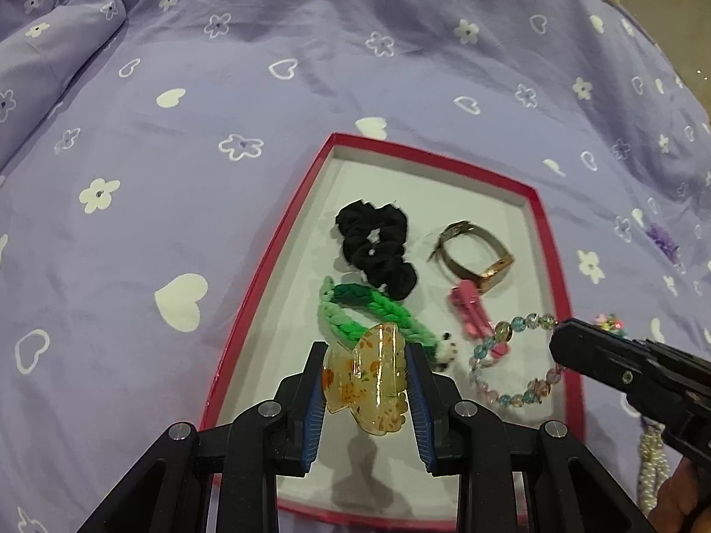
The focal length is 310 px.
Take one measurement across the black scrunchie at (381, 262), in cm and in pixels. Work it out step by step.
True size: about 4.1 cm
Opposite edges: (344, 256), (403, 246)
Size in pixels = sqrt((403 - 344)^2 + (256 - 246)^2) = 60 px
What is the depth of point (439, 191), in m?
0.275
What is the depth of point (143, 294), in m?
0.160
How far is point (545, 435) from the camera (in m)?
0.063
